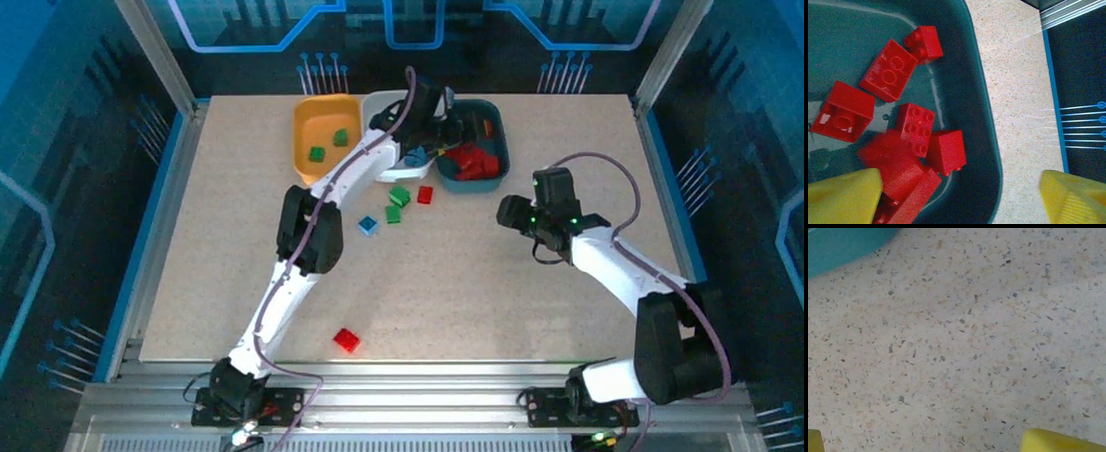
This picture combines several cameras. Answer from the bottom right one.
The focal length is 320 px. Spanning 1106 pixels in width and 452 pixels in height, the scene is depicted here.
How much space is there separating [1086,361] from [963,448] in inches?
3.13

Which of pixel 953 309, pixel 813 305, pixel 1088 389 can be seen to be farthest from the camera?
pixel 813 305

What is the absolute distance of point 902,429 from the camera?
187 mm

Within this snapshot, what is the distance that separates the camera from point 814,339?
20.8 cm

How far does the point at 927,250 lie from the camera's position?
0.198 m

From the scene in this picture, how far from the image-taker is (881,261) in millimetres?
205

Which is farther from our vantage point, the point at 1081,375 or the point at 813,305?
the point at 813,305

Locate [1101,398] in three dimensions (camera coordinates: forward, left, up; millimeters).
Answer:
(167, -71, -29)

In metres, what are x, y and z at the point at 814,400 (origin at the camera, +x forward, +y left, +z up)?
(0.202, 0.096, -0.041)

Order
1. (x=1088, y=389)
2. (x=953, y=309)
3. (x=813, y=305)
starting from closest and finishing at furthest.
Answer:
(x=1088, y=389)
(x=953, y=309)
(x=813, y=305)

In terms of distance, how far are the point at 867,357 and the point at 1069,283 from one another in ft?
0.415

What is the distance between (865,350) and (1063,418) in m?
0.121

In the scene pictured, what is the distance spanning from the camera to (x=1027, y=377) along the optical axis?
17.6 cm

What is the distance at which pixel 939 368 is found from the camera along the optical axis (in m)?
0.187

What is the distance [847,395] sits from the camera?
19.7 centimetres

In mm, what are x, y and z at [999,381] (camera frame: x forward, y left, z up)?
(179, -23, -23)

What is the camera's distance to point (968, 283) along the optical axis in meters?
0.190

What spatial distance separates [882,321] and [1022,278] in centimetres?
8.9

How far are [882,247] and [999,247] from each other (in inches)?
3.03

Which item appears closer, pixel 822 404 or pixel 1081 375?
pixel 1081 375

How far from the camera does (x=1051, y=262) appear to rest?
181mm

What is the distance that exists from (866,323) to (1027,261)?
0.106 meters
